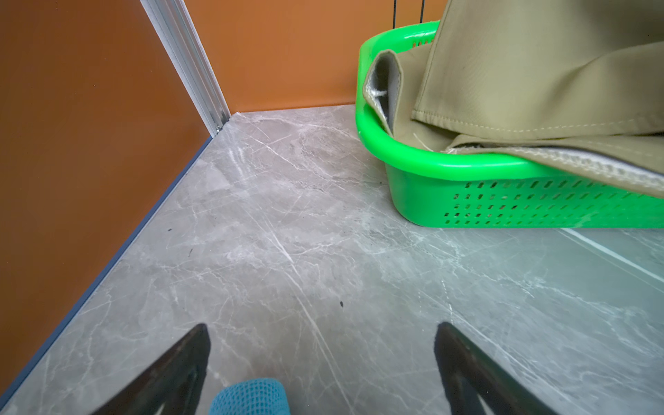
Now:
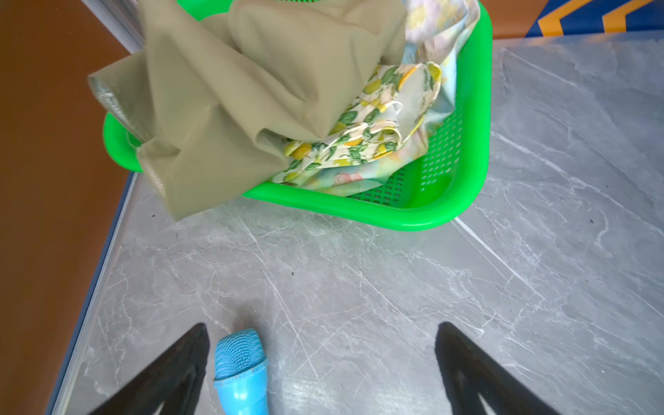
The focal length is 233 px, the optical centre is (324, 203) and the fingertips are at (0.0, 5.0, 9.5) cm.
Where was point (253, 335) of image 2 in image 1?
[277, 389]
